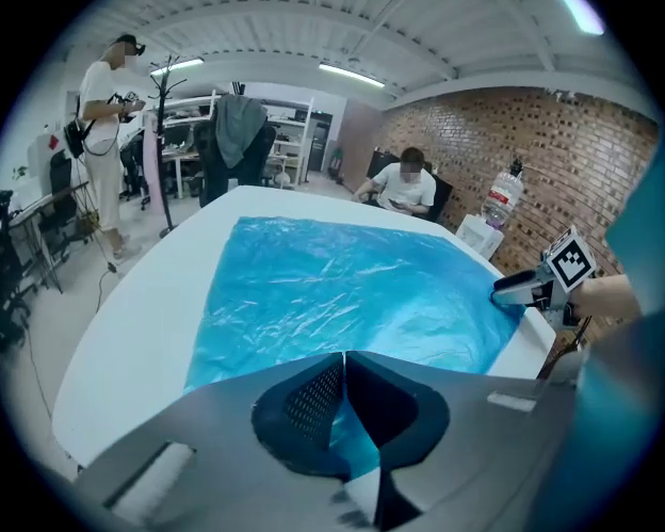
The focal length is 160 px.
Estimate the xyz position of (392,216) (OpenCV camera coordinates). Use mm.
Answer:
(204, -168, 516)

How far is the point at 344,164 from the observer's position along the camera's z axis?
15.835 feet

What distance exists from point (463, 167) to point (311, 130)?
3.71 meters

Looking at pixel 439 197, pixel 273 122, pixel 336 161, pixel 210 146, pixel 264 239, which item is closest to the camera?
pixel 264 239

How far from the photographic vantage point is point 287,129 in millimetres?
2713

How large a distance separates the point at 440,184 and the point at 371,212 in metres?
1.65

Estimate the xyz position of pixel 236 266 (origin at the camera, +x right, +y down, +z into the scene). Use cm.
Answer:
(-11.7, 0.0, 18.0)

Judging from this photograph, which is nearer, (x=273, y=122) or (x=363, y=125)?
(x=273, y=122)

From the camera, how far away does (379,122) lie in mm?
3102

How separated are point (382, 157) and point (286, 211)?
8.146 feet

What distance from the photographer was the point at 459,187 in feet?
4.71

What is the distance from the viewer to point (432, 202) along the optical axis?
119.2cm

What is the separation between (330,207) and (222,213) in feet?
0.90

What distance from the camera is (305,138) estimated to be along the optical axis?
266.4cm

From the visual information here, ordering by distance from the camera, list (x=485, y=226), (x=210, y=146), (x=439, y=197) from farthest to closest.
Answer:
(x=439, y=197), (x=485, y=226), (x=210, y=146)

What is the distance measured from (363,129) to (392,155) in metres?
3.11

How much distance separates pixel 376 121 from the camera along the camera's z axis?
10.650ft

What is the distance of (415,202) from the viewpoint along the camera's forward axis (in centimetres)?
123.1

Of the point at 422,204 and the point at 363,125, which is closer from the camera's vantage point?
the point at 422,204

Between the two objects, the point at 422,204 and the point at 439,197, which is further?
the point at 439,197

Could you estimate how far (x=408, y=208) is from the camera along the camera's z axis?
1239 mm

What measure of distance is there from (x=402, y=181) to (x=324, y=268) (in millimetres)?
1352

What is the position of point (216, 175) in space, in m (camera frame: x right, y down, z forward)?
(-0.742, -0.580, 0.832)
